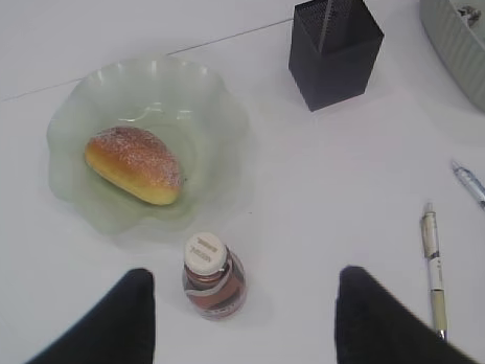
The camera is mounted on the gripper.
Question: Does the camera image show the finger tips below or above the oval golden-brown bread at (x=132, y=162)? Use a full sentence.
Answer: In the camera image, the finger tips are below the oval golden-brown bread at (x=132, y=162).

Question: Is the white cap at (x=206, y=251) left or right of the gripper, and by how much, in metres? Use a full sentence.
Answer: Compared with the fingertips, the white cap at (x=206, y=251) sits off to the side by 0.026 metres left.

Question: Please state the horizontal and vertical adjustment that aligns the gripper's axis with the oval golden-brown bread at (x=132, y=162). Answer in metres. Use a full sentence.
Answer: To center the oval golden-brown bread at (x=132, y=162) on the tool axis, the gripper moves 0.112 metres left and 0.112 metres down.

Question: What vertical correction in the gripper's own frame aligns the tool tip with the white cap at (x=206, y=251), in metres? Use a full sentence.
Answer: In the gripper frame, the vertical correction needed to align with the white cap at (x=206, y=251) is 0.122 metres down.

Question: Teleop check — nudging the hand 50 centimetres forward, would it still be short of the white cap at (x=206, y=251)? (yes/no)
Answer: No.

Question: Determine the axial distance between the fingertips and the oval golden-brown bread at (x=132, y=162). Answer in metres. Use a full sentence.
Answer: To be level with the oval golden-brown bread at (x=132, y=162), the gripper must still advance 0.397 metres.

